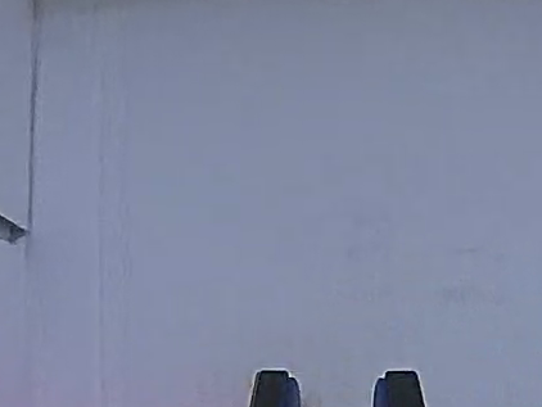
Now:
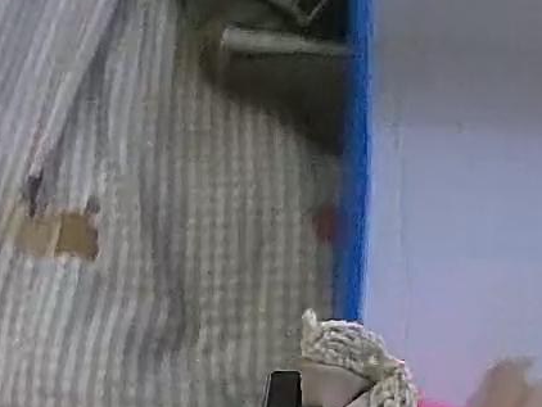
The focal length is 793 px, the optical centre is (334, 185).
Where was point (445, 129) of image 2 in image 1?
[172, 7]
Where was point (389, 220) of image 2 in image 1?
[84, 169]
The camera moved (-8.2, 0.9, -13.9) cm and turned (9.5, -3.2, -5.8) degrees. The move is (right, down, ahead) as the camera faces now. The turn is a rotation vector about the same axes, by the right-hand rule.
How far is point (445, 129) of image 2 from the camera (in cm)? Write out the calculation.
In image 1: (172, 7)
Lens distortion: too large to triangulate
Depth by eye ≈ 36.9 cm
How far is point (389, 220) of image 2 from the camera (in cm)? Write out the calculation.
In image 1: (84, 169)
Lens distortion: too large to triangulate
Depth by eye ≈ 35.1 cm
